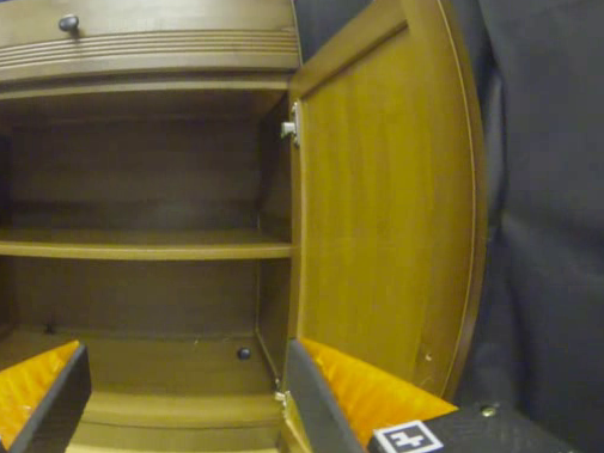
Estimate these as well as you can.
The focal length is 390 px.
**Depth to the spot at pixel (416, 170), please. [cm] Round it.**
The depth is 23 centimeters.

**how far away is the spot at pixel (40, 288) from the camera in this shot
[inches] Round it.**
The depth is 27 inches.

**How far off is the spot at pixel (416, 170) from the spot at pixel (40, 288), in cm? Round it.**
Just about 80 centimeters.

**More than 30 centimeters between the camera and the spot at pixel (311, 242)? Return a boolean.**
true

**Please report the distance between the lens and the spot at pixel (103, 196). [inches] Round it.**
27 inches from the camera.

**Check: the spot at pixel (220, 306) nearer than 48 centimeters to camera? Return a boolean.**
false

